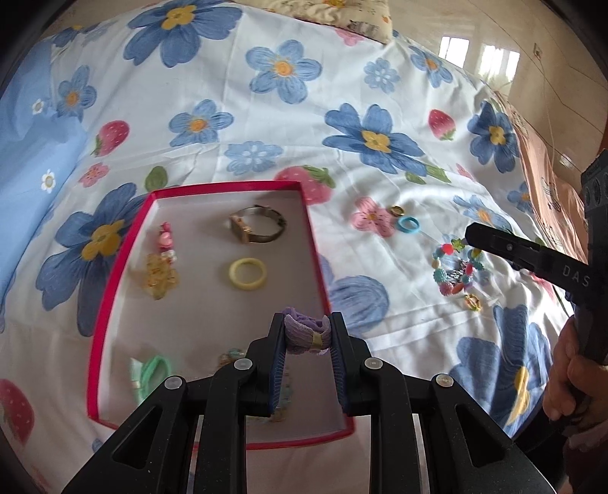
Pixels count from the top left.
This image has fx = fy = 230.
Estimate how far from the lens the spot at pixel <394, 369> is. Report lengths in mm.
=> Somewhere near 73 mm.
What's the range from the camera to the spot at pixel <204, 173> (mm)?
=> Depth: 373 mm.
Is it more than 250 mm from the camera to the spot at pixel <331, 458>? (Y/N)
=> N.
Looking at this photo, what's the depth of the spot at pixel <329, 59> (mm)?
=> Roughly 414 mm from the viewpoint.
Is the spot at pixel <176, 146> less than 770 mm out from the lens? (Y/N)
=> Y.
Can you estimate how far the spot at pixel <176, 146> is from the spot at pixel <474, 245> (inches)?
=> My estimate is 20.3 in.
